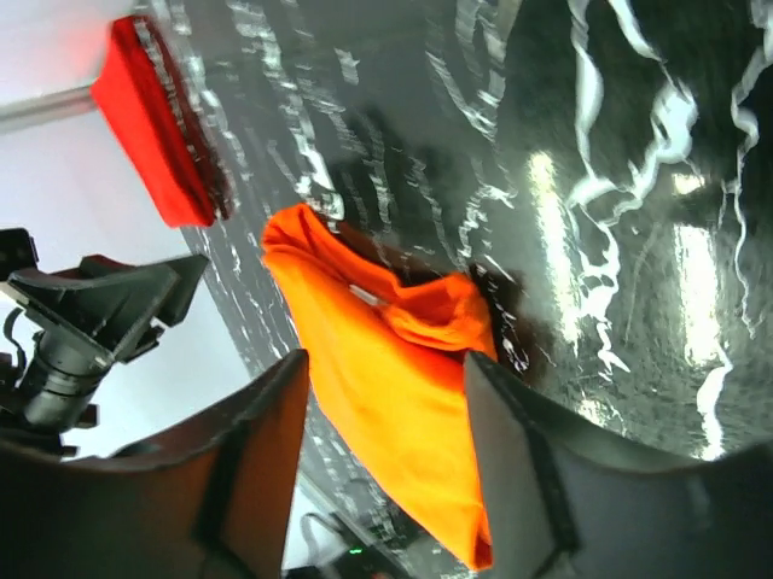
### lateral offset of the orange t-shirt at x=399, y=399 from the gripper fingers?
7 millimeters to the right

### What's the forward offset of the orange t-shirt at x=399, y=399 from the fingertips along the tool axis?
around 57 millimeters

